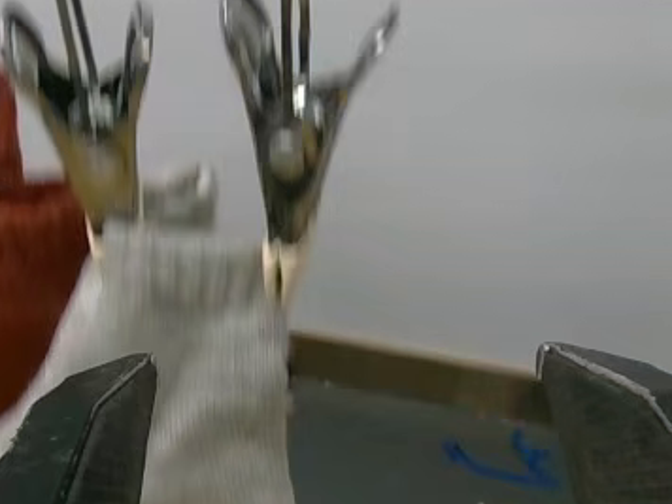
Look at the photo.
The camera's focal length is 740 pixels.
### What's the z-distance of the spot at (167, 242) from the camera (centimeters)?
12.7

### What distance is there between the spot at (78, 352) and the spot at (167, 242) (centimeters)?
3.1

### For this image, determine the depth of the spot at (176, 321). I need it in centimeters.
13.2

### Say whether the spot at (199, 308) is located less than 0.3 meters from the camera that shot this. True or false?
True

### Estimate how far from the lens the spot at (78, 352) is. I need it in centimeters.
13.7

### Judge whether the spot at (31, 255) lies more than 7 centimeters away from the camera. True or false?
True

